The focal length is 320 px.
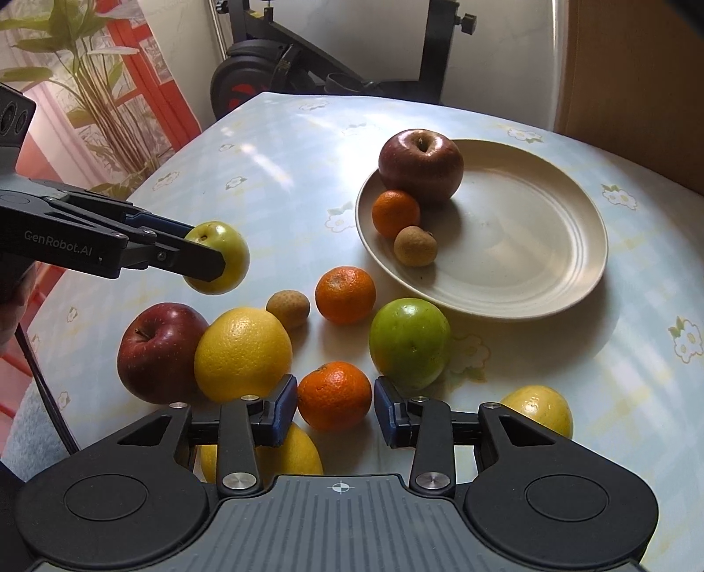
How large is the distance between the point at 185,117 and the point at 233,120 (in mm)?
379

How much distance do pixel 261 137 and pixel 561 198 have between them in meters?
0.374

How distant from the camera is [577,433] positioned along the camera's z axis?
14.1cm

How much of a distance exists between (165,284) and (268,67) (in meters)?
0.831

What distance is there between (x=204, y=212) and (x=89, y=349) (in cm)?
19.0

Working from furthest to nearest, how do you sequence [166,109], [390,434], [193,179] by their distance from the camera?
[166,109] → [193,179] → [390,434]

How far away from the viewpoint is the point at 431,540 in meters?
0.041

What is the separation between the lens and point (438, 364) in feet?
0.530

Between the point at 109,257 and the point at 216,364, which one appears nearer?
the point at 109,257

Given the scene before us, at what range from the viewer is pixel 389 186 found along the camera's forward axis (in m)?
0.236

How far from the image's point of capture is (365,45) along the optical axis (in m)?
0.835

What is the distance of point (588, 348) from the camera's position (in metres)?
0.165

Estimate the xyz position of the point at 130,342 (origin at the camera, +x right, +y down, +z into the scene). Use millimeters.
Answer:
(-125, 21, 172)

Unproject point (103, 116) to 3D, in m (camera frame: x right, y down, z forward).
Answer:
(-0.538, -0.443, 0.517)

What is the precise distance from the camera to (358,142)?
33.9 cm

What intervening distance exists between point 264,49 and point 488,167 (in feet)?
2.737

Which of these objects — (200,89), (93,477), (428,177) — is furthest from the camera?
(200,89)

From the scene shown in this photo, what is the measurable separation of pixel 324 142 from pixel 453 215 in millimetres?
198

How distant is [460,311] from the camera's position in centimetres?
17.4

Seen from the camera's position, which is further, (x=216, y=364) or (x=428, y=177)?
(x=428, y=177)

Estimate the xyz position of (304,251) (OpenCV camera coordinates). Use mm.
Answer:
(-26, -46, 260)

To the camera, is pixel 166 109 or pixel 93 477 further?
pixel 166 109

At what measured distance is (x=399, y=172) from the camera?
220mm
